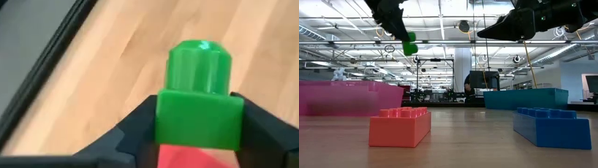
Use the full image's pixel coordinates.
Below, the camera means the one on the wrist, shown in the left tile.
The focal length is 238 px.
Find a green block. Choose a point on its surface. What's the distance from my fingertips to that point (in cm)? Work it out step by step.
Where the fingertips would meet: at (195, 104), depth: about 11.0 cm
Green block: at (198, 112), depth: about 8.4 cm
Ahead = object depth - fingertip depth = 8.4 - 11.0 = -2.6 cm
Right of the fingertips: about -0.1 cm
Down from the fingertips: about -0.2 cm
Distance = sqrt(ahead^2 + right^2 + down^2) = sqrt((-2.6)^2 + (-0.1)^2 + (-0.2)^2) = 2.6 cm
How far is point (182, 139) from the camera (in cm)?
8.4
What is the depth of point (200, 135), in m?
0.08
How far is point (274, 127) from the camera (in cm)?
7.0
